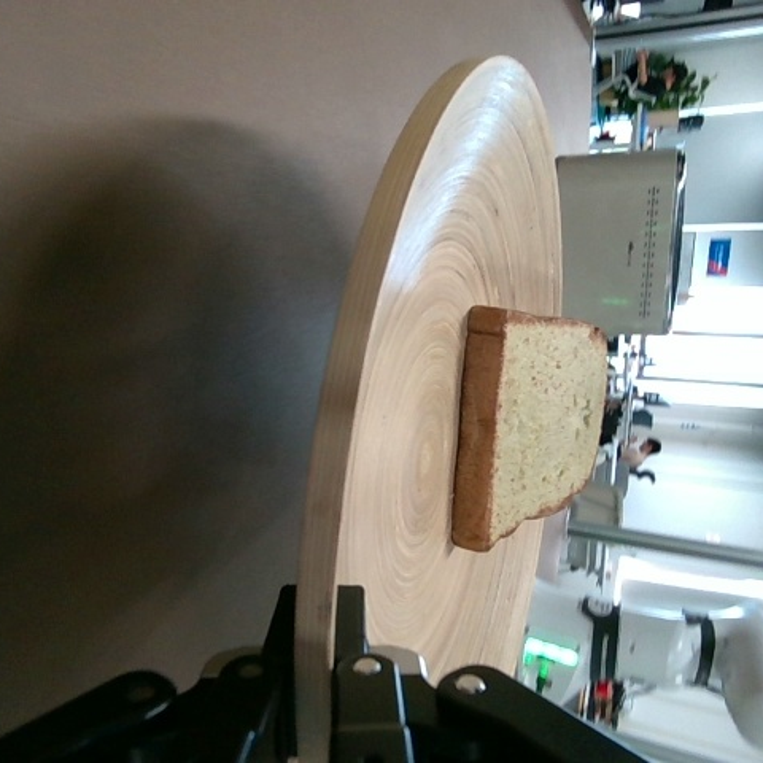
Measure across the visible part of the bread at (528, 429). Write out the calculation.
Actual span ≈ 10.3 cm
Edge pixels: (519, 524), (540, 319)
Apparent span = √((540 - 519)² + (524 - 319)²) = 206 px
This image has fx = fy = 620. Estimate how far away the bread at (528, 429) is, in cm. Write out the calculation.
Depth = focal length · actual span / apparent span = 620 · 10.3 / 206 = 31.0 cm
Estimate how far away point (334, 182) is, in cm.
31.0
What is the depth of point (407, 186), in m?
0.143
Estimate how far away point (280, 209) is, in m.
0.267
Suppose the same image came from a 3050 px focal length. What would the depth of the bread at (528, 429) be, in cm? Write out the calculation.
Depth = focal length · actual span / apparent span = 3050 · 10.3 / 206 = 152.5 cm
